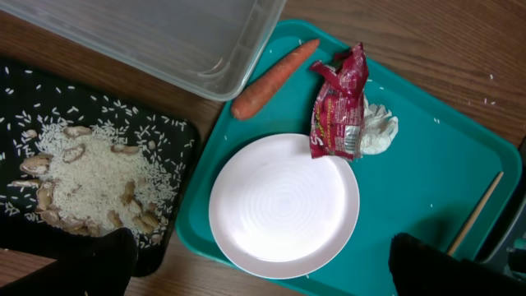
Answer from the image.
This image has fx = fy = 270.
<question>To slide the black tray at (28, 237) away from the centre of the photo, which side of it should you push on, right or left? Return JSON.</question>
<answer>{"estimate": "right"}</answer>
<question>If the black tray at (28, 237) were shoved to the left across the picture, would it head toward the edge or the middle? Return JSON.</question>
<answer>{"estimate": "the edge"}</answer>
